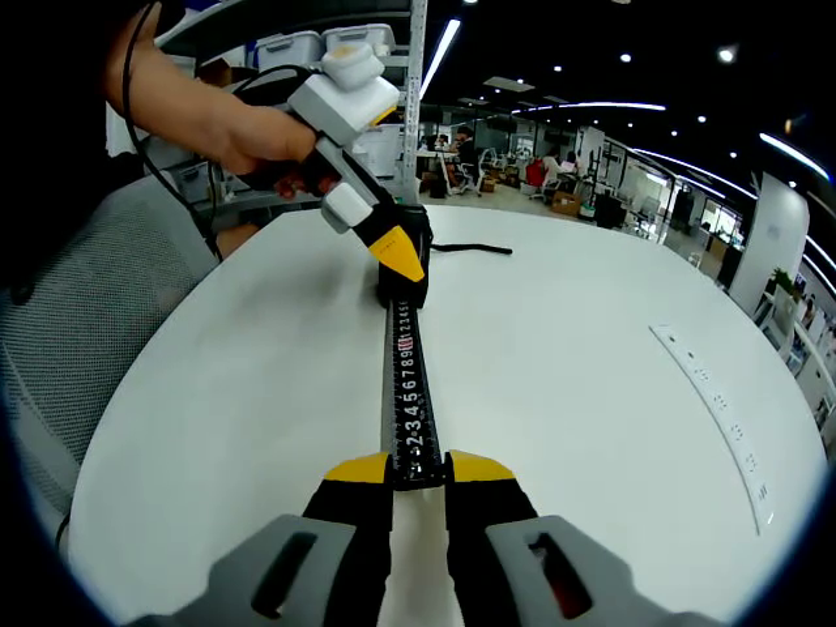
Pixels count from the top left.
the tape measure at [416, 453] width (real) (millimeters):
23
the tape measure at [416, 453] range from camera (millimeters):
117
